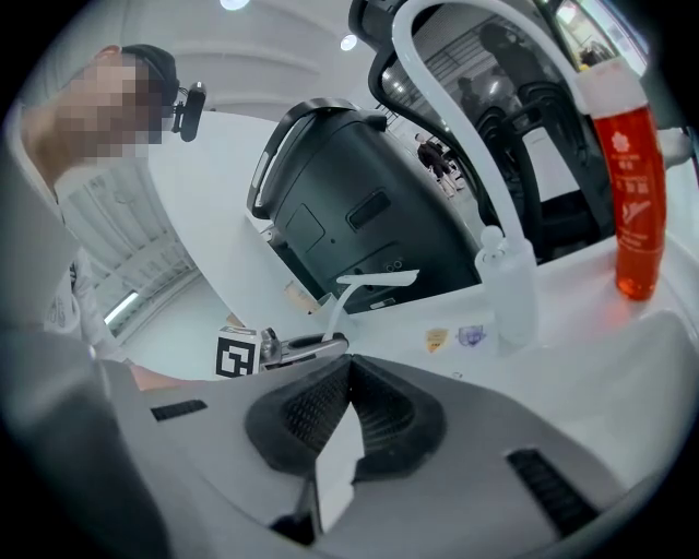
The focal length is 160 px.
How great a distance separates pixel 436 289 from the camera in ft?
1.39

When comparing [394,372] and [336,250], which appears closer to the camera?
[394,372]

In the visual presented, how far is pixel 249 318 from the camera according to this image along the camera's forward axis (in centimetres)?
47.0

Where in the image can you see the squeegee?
(365, 284)

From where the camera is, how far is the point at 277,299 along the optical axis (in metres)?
0.54

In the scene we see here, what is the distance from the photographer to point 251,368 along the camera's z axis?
0.561ft

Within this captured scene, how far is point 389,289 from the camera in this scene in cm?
48.5

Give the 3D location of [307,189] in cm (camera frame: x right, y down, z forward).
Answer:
(-12.5, -24.9, 43.2)

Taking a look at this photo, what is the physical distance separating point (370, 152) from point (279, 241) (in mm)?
694

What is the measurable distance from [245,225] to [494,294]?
2.294ft

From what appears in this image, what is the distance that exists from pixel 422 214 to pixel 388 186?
10.4 cm

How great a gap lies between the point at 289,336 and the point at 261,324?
10.4 centimetres

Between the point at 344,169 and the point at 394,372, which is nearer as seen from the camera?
the point at 394,372

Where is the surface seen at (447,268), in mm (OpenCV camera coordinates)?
(249, -22, 392)

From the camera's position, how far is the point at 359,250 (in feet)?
1.51

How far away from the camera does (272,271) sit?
555 mm

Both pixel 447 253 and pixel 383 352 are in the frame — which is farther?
pixel 447 253

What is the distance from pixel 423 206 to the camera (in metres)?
0.36
